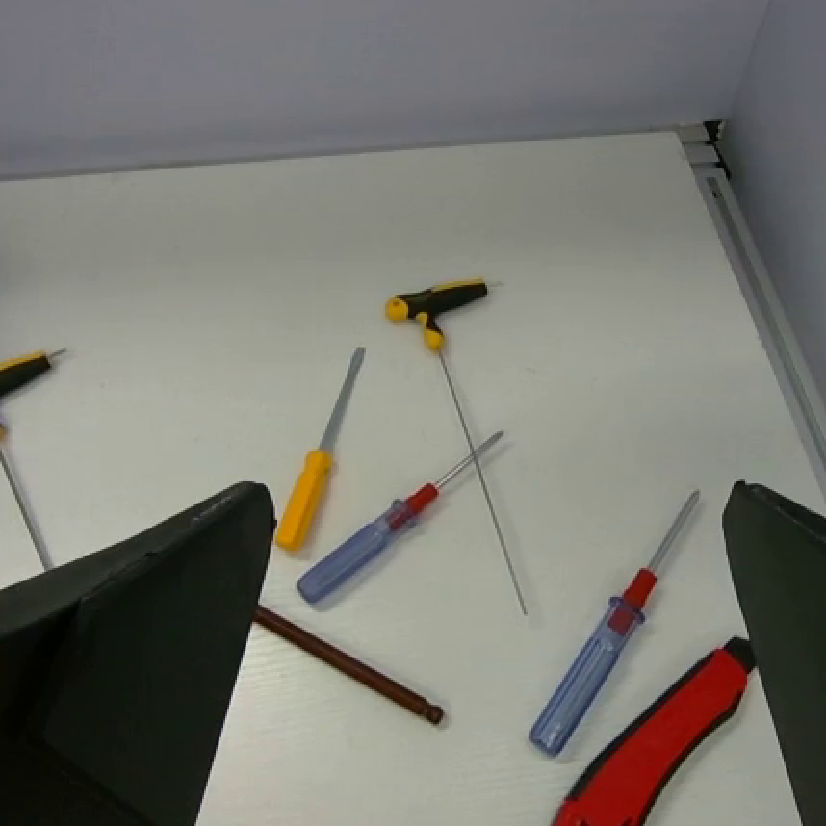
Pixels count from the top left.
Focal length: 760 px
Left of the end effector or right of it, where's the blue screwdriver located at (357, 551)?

Left.

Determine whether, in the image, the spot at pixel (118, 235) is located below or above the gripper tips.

Above.

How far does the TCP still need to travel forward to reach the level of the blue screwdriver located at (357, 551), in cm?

14 cm.

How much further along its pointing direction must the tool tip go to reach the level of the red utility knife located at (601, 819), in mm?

6 mm.

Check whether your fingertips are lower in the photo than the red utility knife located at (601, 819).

No.

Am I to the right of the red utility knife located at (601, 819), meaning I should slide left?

No.

